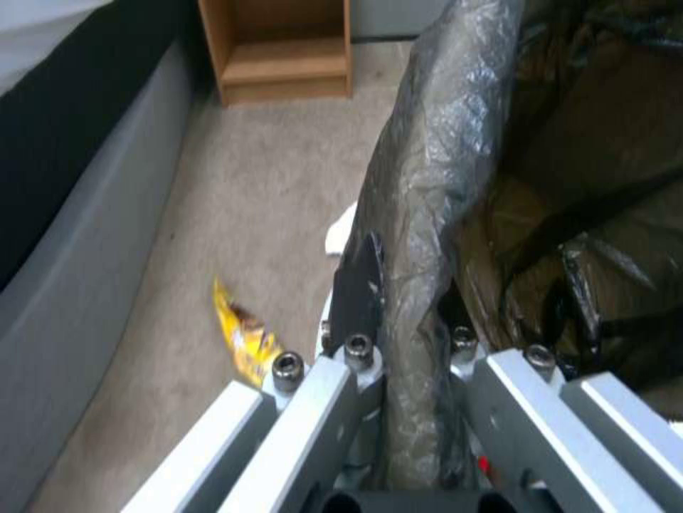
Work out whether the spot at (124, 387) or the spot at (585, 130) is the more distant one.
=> spot at (124, 387)
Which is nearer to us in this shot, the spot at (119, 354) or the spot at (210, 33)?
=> spot at (119, 354)
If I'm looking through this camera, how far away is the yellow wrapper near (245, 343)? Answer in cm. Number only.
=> 57.4
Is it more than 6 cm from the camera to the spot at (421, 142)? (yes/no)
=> yes
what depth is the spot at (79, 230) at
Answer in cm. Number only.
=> 50.5
